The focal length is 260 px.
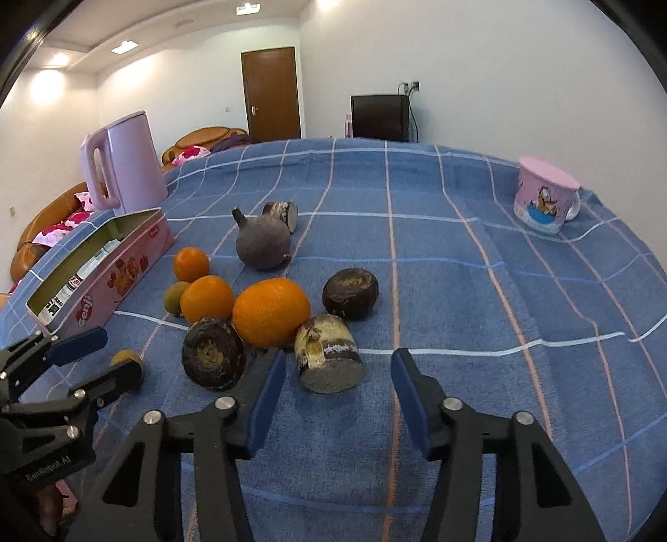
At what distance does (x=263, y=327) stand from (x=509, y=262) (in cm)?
22.4

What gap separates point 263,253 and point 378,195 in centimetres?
20.6

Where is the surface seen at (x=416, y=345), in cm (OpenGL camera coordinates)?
(4.9, -3.5, -14.7)

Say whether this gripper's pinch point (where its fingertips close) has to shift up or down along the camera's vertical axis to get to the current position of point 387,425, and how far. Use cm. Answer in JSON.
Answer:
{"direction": "down", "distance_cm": 3.1}

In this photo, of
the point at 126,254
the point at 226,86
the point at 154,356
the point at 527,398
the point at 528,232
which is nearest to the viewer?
the point at 527,398

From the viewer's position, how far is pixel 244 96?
119.09 inches

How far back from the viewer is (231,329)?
0.443 ft

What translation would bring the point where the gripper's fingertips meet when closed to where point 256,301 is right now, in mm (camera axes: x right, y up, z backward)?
(-45, 28, -5)

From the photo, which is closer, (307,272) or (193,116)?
(307,272)

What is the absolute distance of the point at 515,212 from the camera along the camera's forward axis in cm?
29.8

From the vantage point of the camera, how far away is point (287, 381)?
13.4 centimetres

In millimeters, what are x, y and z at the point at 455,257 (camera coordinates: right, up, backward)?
(107, 26, -210)

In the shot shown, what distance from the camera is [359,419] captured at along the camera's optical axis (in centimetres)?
11.5

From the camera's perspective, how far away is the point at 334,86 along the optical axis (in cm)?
224.5

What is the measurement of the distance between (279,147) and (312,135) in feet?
12.151

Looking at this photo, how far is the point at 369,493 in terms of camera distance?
85mm

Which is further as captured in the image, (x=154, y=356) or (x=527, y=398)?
(x=154, y=356)

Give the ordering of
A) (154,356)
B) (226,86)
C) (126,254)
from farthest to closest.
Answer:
(226,86), (126,254), (154,356)

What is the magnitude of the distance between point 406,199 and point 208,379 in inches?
12.11

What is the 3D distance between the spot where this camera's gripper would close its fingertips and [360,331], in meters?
0.034

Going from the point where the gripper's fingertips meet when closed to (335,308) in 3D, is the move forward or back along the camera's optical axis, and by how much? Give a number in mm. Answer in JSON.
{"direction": "forward", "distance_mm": 29}

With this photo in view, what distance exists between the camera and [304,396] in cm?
12.7

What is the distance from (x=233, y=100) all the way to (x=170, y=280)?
14.090 ft

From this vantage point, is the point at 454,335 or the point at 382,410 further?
the point at 454,335

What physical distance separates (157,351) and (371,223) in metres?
0.236

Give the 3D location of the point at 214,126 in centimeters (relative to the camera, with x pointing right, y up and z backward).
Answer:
(-182.2, 239.5, -296.8)

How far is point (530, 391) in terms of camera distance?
10.8cm
